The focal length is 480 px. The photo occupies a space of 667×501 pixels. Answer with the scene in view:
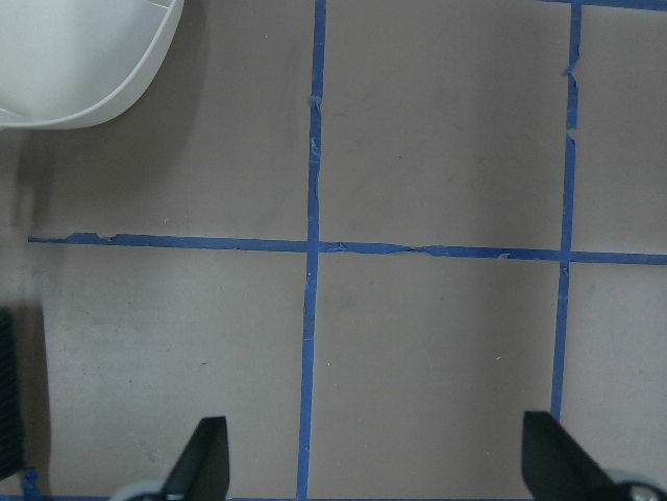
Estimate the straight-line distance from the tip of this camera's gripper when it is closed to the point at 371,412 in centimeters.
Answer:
30.5

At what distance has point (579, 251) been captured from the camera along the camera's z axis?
455 millimetres

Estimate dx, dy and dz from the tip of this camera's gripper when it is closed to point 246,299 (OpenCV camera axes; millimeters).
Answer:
(-92, -14, 278)

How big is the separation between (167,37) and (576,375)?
1.566 ft

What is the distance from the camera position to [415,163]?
0.442m

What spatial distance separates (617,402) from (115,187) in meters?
0.508

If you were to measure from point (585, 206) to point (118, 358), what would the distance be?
0.450 m

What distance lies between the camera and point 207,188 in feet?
1.418

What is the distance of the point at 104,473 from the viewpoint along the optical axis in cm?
43.6

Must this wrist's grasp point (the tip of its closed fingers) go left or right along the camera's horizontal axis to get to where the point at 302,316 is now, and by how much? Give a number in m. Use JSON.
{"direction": "left", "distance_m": 0.042}

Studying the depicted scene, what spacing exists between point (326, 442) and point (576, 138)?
0.365 metres

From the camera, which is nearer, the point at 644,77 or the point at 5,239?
the point at 5,239

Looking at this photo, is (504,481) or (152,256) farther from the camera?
(504,481)

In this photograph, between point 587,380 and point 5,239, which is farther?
point 587,380

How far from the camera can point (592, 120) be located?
0.450 m

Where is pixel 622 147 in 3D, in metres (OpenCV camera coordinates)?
(0.269, -0.096, 0.453)

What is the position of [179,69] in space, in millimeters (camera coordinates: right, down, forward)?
(-137, -159, 427)

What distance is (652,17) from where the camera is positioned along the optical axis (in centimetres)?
44.9

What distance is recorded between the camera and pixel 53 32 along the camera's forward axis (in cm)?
41.7

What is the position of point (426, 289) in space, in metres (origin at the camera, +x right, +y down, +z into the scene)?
(0.084, 0.036, 0.448)

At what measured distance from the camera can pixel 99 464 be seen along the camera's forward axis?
1.430ft

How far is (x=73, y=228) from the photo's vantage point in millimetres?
427

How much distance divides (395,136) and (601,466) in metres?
0.372

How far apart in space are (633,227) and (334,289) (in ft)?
0.948

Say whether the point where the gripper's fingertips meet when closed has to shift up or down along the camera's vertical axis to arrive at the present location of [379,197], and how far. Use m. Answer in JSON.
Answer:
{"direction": "up", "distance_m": 0.106}
